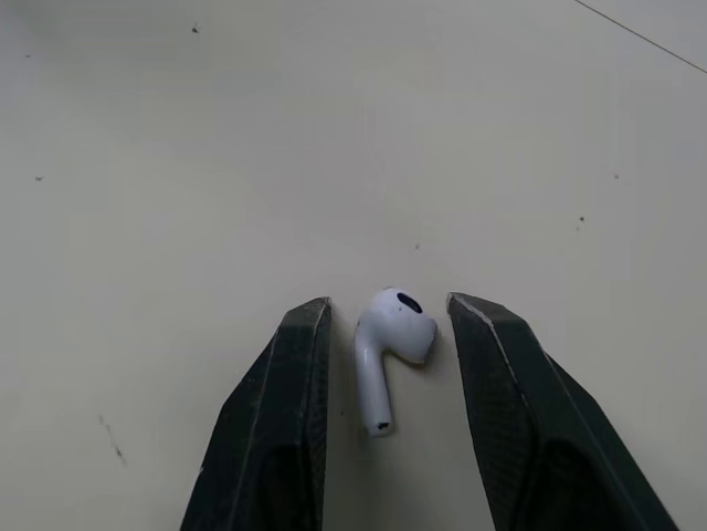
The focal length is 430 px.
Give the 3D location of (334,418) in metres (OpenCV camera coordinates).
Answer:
(-0.005, 0.033, 0.094)

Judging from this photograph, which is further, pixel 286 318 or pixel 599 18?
pixel 599 18

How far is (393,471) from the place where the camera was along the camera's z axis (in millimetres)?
90

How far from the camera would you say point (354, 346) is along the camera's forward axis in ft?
0.328

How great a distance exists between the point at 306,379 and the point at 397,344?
0.114 ft

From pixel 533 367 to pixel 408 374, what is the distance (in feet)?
0.126

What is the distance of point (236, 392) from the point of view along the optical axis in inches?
2.65

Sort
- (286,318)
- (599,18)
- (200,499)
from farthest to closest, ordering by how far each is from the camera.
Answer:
(599,18)
(286,318)
(200,499)

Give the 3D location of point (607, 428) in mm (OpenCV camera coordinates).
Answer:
(36, 23, 61)

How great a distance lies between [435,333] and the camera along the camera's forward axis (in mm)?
105

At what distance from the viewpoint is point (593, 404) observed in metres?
0.064

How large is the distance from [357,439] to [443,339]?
3.1cm

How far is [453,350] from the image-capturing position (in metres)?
0.103

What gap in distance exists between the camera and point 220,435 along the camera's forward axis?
62 millimetres

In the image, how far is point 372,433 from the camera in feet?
0.297

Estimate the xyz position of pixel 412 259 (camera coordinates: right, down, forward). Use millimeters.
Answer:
(14, -2, 110)

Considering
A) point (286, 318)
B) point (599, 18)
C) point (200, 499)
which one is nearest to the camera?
point (200, 499)

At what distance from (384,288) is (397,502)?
4.7 centimetres

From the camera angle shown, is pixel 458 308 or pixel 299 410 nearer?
pixel 299 410

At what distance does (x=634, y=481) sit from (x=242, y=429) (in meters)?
0.054

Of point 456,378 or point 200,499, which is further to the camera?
point 456,378

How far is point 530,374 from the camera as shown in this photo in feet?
0.214

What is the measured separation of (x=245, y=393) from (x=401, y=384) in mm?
43
